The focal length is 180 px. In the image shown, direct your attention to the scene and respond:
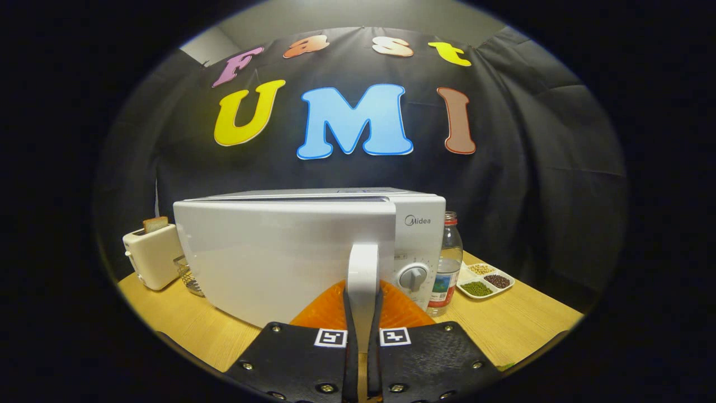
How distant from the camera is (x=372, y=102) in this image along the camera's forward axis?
1.623ft

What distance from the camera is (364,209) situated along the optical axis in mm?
136

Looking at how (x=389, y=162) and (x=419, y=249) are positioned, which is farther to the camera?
(x=389, y=162)

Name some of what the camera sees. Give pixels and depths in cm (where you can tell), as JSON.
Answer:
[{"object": "wire basket", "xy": [189, 276]}, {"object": "table", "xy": [520, 322]}, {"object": "bottle", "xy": [448, 263], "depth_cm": 22.9}, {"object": "microwave", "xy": [291, 252], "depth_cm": 14.2}]

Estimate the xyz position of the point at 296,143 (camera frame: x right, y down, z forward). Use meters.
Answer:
(-0.204, -0.230, 0.505)

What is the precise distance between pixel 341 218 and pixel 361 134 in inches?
17.76

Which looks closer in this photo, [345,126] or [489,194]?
[345,126]

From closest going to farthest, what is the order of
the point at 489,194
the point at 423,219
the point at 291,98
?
the point at 423,219
the point at 291,98
the point at 489,194

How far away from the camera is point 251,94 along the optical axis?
1.555 ft

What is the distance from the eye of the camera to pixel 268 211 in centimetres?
14.0

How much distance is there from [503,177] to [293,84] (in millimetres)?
891

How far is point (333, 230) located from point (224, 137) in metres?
0.678

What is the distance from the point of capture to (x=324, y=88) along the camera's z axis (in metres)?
0.489

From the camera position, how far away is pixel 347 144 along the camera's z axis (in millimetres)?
506

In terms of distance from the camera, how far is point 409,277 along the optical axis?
7.90 inches

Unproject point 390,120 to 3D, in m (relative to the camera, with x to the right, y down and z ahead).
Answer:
(0.085, -0.315, 0.502)

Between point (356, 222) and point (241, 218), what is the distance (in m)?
0.106

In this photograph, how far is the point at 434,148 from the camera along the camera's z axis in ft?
1.724
